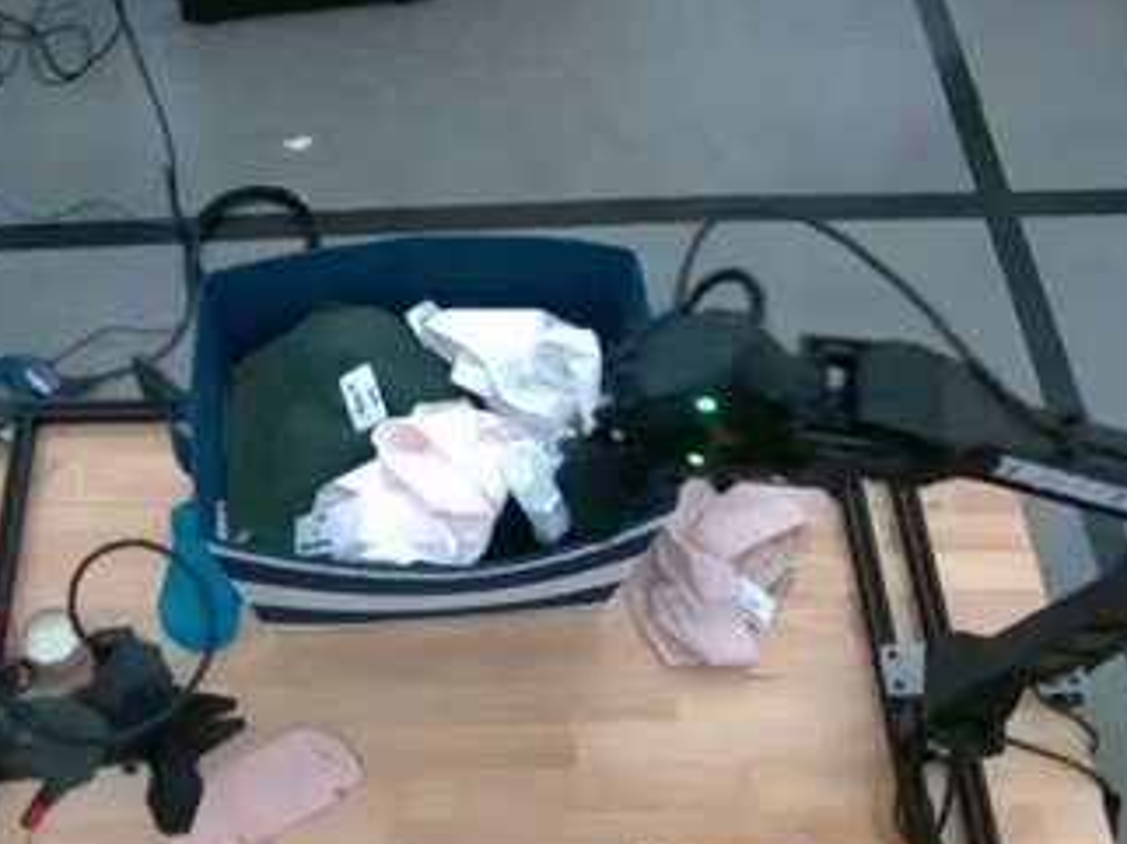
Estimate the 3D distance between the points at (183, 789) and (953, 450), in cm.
56.6
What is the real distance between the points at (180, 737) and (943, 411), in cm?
58.9
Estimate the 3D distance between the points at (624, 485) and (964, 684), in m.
0.373
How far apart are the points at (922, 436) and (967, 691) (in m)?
0.367
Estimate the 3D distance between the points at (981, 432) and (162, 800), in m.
0.603
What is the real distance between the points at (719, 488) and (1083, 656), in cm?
32.1
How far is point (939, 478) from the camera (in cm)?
64.4
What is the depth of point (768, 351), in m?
0.615
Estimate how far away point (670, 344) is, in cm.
65.2
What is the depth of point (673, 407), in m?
0.716
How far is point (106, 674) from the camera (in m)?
0.859
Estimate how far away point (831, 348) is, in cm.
65.8
